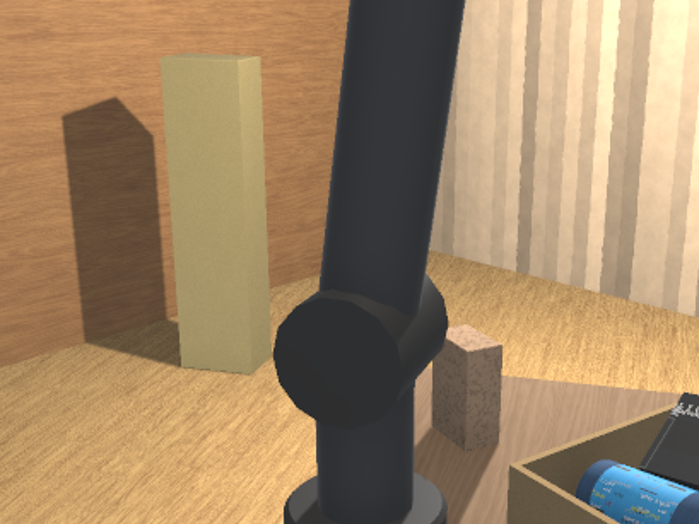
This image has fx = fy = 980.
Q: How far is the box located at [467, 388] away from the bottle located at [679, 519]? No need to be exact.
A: About 11 in
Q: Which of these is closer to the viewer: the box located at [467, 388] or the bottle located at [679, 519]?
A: The bottle
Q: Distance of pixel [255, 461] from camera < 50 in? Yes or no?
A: No
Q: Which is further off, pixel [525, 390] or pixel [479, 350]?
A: Pixel [525, 390]
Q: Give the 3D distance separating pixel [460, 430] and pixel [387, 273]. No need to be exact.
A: About 11 in
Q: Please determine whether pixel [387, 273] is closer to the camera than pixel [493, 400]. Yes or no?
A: Yes
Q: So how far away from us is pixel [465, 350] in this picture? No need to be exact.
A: About 34 in
